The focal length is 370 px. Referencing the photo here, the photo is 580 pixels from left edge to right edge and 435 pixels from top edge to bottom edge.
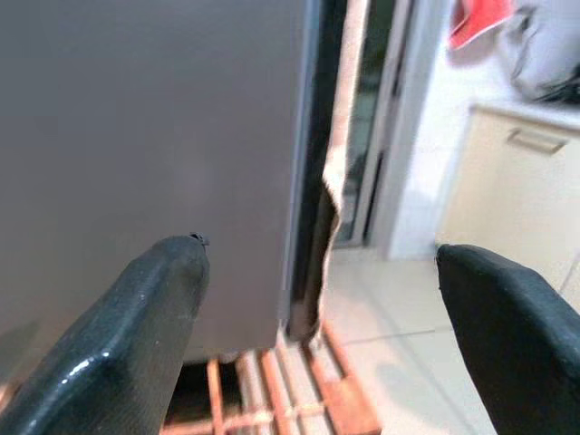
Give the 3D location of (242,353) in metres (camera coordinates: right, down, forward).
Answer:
(-0.046, 0.126, 0.346)

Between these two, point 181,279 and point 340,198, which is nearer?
point 181,279

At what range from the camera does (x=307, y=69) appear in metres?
0.231

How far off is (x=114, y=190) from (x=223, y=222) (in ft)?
0.247

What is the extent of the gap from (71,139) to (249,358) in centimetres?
24.0

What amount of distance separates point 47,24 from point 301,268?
0.224m

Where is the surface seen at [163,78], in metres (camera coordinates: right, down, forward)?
(-0.076, -0.083, 0.220)

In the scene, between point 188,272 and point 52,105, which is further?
point 52,105

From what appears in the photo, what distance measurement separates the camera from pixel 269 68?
0.231 m

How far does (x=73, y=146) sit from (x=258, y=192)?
0.392 feet

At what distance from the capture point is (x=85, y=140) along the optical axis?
8.86 inches

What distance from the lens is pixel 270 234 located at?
0.941 feet

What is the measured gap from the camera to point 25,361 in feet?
0.942

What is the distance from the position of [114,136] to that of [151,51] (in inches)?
2.21

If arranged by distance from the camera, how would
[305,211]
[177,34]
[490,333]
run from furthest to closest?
[305,211] → [177,34] → [490,333]

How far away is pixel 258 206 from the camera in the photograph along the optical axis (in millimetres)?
273

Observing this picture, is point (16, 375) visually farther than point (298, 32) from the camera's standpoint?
Yes

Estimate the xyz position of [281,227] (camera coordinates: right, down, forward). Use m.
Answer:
(-0.008, 0.007, 0.286)

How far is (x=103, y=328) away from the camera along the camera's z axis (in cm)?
6.0

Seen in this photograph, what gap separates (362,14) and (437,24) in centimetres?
130.8

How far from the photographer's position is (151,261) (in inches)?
3.06

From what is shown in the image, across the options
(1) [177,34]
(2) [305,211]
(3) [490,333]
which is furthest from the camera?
(2) [305,211]

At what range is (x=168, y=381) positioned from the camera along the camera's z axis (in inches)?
2.93
